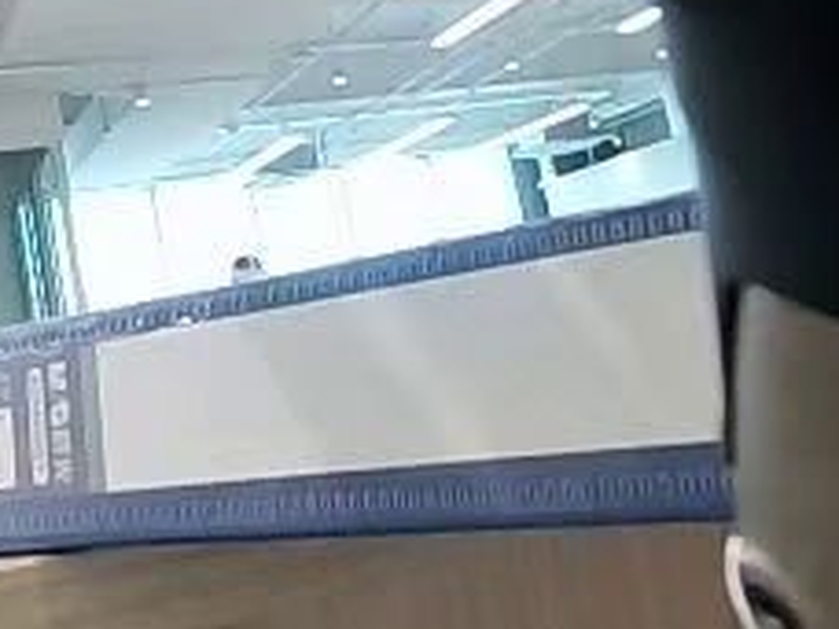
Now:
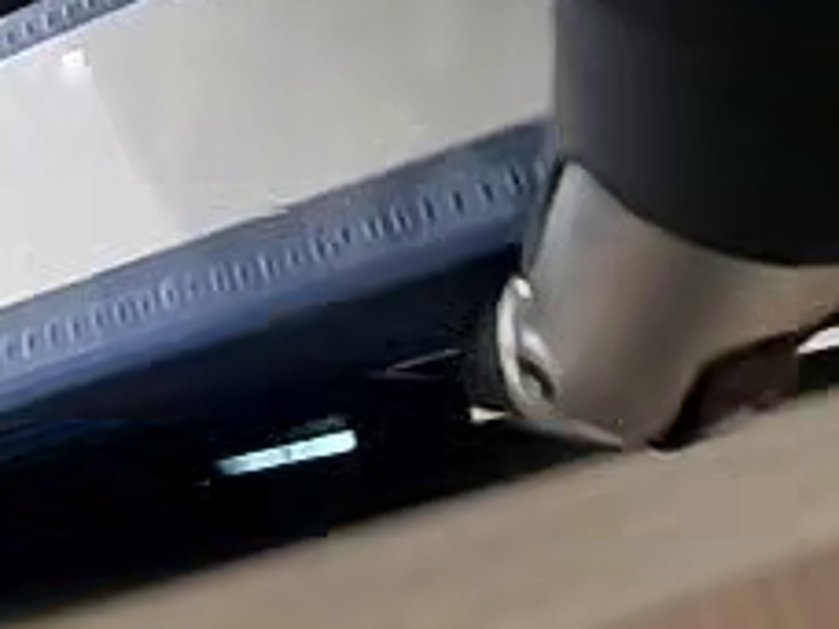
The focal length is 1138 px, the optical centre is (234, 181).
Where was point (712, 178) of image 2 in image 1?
on the gripper
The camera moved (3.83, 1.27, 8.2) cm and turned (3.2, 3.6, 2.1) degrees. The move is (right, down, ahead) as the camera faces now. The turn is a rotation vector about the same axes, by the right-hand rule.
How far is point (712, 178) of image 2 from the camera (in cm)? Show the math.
In image 1: it moves with the camera, so can't triangulate
Estimated depth: about 6.9 cm
